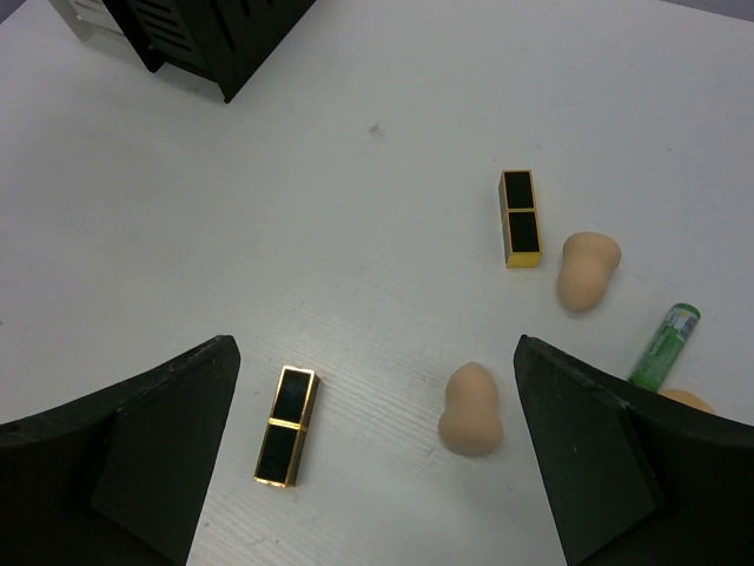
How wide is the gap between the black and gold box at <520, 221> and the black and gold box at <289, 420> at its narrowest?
6 inches.
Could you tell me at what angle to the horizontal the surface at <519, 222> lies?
1°.
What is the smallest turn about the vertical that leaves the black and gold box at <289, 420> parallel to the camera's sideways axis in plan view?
78°.
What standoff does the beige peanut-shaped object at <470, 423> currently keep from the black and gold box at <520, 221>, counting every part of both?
3 inches.
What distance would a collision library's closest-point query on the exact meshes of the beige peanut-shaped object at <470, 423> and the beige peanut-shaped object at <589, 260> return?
3 inches.
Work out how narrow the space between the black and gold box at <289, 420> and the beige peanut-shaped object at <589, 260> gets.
7 inches.
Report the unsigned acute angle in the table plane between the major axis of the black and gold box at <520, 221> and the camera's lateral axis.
89°.
